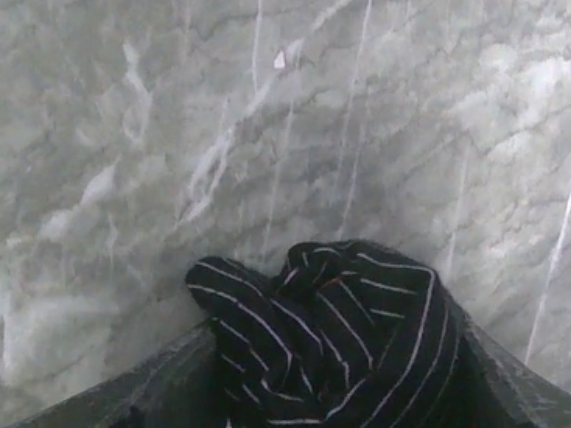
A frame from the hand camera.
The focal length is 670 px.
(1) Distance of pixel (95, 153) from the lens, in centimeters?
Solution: 13.7 centimeters
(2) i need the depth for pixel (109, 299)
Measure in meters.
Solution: 0.144 meters
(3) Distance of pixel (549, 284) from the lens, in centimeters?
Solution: 19.5 centimeters
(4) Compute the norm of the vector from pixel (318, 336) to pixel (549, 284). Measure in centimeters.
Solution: 9.5 centimeters
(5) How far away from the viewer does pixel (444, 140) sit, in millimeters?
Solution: 169 millimeters
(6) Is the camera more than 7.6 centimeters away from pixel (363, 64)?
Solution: yes
